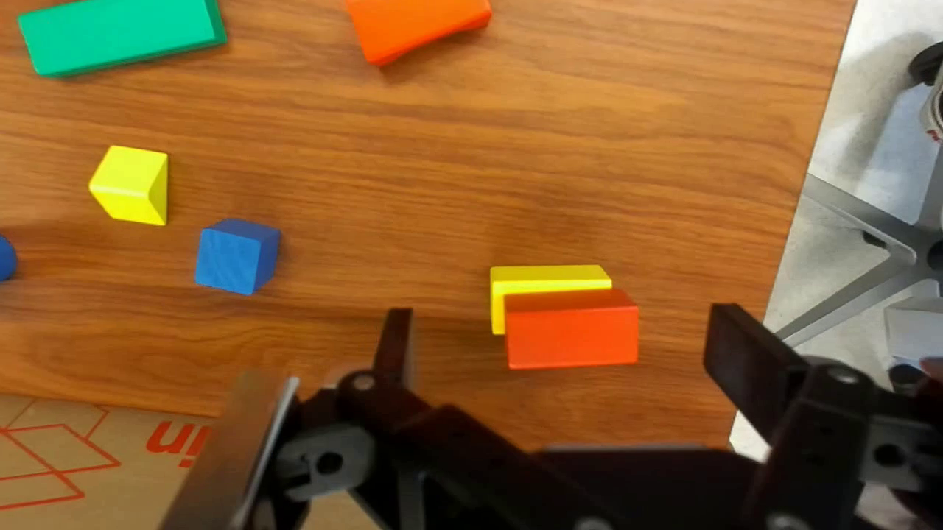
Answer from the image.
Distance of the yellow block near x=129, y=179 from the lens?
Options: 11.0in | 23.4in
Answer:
11.0in
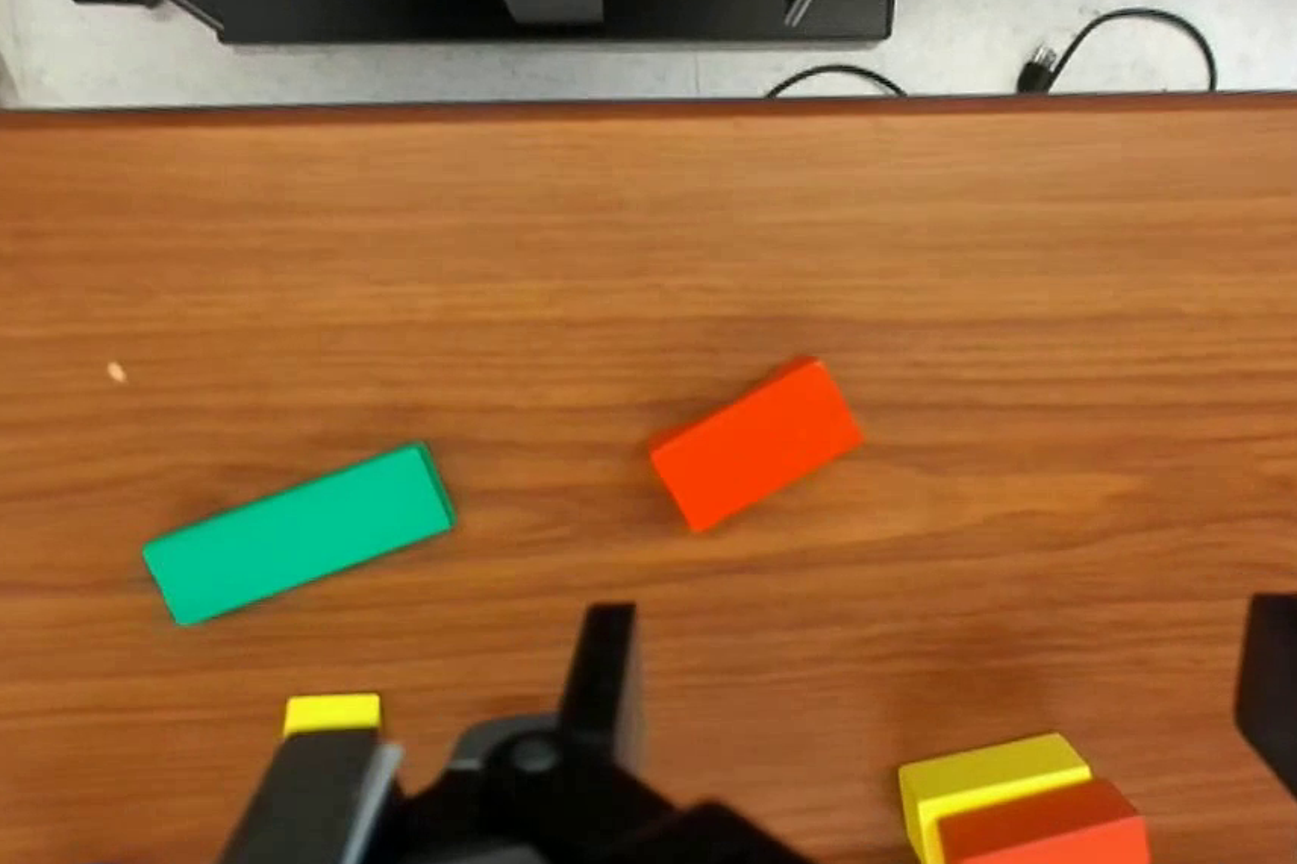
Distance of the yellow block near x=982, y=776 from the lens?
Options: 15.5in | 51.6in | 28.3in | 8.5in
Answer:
15.5in
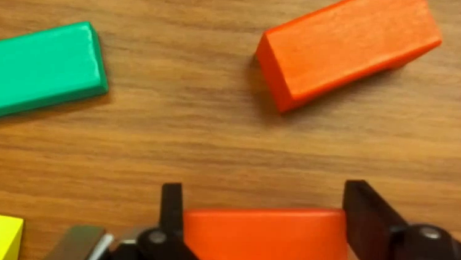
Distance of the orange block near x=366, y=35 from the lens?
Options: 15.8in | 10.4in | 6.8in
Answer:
6.8in
